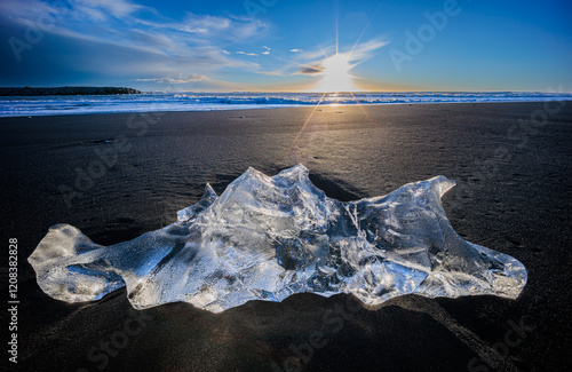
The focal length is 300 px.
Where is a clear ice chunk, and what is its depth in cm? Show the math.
Position in the image: (283, 251)
Edge pixels: (29, 258), (513, 258)
Size in pixels = 513 - 29 = 484 px
Actual size ≈ 90.0 cm
Distance = focal length * actual size / size in pixels = 300 * 90.0 / 484 = 55.8 cm
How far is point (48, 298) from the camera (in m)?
0.54
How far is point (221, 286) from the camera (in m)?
0.53
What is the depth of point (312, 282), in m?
0.55
